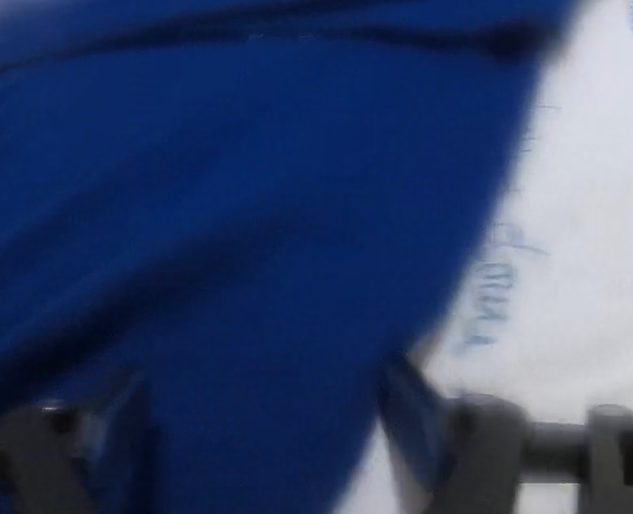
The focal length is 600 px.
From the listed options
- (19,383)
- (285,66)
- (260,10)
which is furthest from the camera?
(260,10)

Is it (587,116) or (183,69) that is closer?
(587,116)

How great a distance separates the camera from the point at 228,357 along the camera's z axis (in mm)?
162

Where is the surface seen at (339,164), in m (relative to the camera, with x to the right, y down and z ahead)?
(0.008, -0.033, 0.215)

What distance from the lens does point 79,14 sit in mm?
371

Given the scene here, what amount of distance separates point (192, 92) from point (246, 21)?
6.4cm

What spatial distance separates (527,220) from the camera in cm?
19.3

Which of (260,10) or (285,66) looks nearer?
(285,66)

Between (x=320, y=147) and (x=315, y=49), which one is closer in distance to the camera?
(x=320, y=147)

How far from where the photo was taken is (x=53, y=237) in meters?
0.226

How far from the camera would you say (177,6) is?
1.106 ft

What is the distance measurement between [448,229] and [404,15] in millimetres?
134

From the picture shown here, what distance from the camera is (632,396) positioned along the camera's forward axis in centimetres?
14.4

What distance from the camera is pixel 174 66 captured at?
30.5cm

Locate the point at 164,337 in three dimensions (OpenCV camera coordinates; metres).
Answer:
(-0.044, 0.024, 0.172)

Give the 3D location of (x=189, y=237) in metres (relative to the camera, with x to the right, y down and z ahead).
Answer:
(-0.043, -0.007, 0.201)

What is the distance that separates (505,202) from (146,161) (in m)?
0.144

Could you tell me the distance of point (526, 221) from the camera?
0.631 ft

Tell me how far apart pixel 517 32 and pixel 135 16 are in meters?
0.231

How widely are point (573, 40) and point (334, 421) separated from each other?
215mm

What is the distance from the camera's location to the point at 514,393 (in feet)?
0.508

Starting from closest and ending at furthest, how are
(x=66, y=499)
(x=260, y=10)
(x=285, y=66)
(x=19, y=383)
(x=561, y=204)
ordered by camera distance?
(x=66, y=499), (x=19, y=383), (x=561, y=204), (x=285, y=66), (x=260, y=10)

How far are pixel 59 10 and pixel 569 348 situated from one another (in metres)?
0.397
